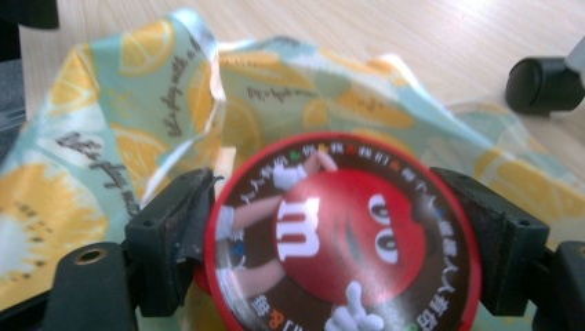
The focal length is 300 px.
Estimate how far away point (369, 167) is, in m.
0.068
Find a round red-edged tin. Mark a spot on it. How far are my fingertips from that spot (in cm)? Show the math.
Where the fingertips would meet: pixel (315, 182), depth ≈ 11.2 cm
Round red-edged tin: pixel (342, 248), depth ≈ 5.9 cm
Ahead = object depth - fingertip depth = 5.9 - 11.2 = -5.3 cm
Right of the fingertips ≈ 0.1 cm
Down from the fingertips ≈ 1.0 cm
Total distance = sqrt(ahead^2 + right^2 + down^2) = sqrt((-5.3)^2 + 0.1^2 + 1.0^2) = 5.4 cm
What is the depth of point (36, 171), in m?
0.077
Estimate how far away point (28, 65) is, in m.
0.222
